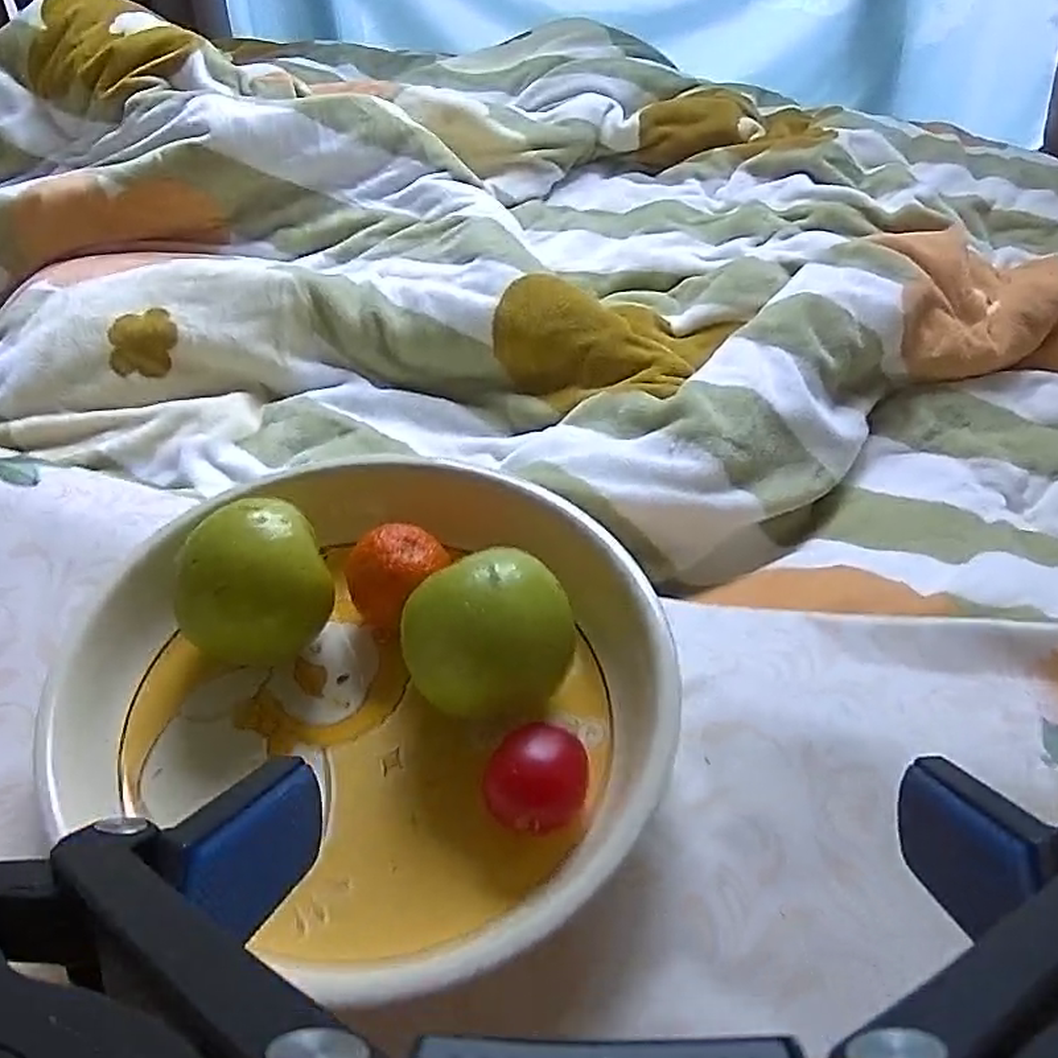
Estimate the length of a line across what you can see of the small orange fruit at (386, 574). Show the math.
Physical span ≈ 3.4 cm
Opposite edges: (358, 611), (423, 528)
Span in pixels = sqrt((423 - 358)^2 + (611 - 528)^2) = 105 px
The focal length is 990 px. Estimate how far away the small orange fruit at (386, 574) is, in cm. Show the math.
Distance from the camera = focal length * physical span / span in pixels = 990 * 3.4 / 105 = 32.1 cm
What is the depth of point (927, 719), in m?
0.307
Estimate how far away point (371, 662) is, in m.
0.313
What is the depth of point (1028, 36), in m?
1.168
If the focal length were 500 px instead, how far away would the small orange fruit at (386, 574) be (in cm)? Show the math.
Distance from the camera = focal length * physical span / span in pixels = 500 * 3.4 / 105 = 16.2 cm
